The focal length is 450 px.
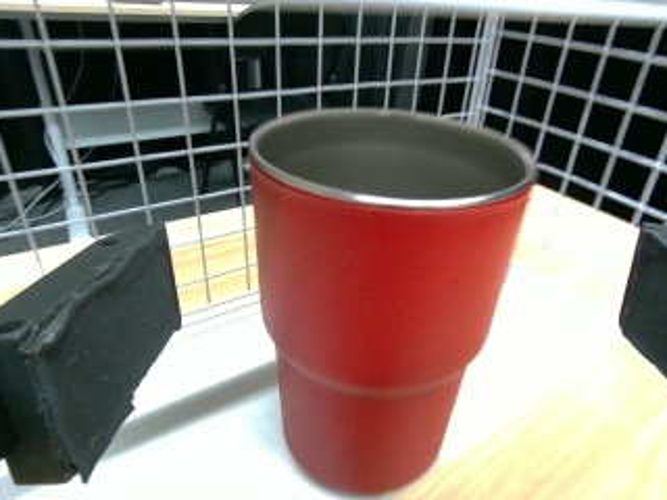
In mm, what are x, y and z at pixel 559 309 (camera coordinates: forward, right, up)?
(301, 157, -41)

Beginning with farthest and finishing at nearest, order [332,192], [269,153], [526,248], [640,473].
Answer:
[526,248] → [640,473] → [269,153] → [332,192]

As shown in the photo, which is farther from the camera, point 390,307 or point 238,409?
point 238,409

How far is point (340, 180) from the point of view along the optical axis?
178 mm

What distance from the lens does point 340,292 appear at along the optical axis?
0.118 meters

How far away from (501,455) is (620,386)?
9.4 cm

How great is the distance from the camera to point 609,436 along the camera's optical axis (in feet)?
0.715

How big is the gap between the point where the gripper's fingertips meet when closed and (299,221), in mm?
28

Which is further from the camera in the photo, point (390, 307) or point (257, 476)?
point (257, 476)

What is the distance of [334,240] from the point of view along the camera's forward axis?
111 mm

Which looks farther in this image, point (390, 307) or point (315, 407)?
point (315, 407)

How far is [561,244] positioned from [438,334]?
0.306m

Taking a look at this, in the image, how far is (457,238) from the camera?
0.108 metres

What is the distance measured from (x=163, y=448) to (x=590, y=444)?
7.85 inches

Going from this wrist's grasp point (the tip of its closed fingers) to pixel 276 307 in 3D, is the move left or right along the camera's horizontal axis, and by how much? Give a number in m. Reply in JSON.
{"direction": "left", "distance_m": 0.035}

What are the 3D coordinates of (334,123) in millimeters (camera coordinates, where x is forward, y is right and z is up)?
(167, 1, 47)

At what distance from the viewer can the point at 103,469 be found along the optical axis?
0.186 metres

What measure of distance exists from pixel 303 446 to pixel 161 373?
0.302 ft

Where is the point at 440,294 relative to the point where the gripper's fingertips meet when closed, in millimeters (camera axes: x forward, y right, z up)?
(6, 10, -10)

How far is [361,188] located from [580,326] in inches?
7.90

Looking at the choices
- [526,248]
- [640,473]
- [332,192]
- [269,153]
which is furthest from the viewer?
[526,248]

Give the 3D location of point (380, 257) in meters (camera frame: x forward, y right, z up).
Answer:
(0.110, 0.012, -0.002)

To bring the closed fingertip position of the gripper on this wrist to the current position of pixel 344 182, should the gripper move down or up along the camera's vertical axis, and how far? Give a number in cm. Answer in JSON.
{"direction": "up", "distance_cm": 2.9}

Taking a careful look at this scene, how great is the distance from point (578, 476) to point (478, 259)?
0.153 m

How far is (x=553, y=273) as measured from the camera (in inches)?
13.36

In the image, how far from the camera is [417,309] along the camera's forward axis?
11.8cm

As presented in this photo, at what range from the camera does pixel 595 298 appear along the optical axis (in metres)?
0.314
